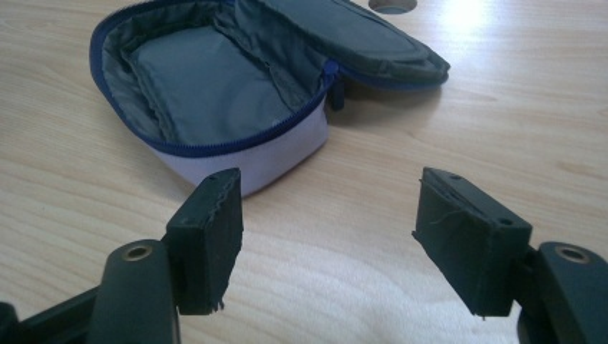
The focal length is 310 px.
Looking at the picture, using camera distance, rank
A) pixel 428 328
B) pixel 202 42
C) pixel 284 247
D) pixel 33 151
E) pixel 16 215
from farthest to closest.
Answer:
pixel 202 42 → pixel 33 151 → pixel 16 215 → pixel 284 247 → pixel 428 328

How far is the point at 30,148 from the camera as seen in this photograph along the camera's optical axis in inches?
9.49

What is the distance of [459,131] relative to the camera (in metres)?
0.21

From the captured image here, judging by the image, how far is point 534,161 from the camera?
0.639 feet

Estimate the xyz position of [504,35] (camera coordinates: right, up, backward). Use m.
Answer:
(0.180, 0.122, -0.277)

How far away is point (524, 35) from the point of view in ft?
0.90

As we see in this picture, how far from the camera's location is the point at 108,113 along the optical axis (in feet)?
0.85

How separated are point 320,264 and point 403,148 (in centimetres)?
9.7

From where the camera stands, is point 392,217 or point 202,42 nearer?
point 392,217

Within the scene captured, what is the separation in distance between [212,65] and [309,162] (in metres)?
0.14

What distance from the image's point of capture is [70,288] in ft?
0.56

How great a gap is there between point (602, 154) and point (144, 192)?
11.57 inches

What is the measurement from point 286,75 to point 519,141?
6.84 inches

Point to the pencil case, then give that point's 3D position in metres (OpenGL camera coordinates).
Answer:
(215, 92), at (-0.070, 0.064, -0.250)

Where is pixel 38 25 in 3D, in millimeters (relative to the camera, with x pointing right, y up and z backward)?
(-316, 175, -369)

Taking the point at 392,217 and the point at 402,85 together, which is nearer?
the point at 392,217

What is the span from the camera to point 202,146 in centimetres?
16.6

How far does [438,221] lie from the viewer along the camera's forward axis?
8.6 cm
